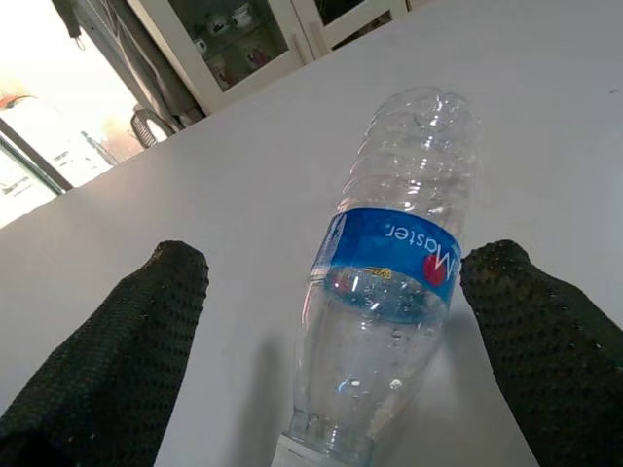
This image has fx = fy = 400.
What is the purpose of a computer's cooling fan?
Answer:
It moves air past the warm parts inside so that the computer doesn't overheat.
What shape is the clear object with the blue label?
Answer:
It is roughly cylindrical, with ridges around its body and a narrower neck at one end.
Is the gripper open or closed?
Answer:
It is open.
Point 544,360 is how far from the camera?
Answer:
7.0 centimeters
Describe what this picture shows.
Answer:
A clear plastic bottle with a blue label lies on a smooth, pale surface between two dark, textured gripper fingers. In the background there is a white cabinet with glass doors and small items inside. A bright area and a grey hose-like thing can be seen at the upper left.
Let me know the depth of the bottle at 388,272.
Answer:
12.2 centimeters
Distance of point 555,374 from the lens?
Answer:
6.7 centimeters
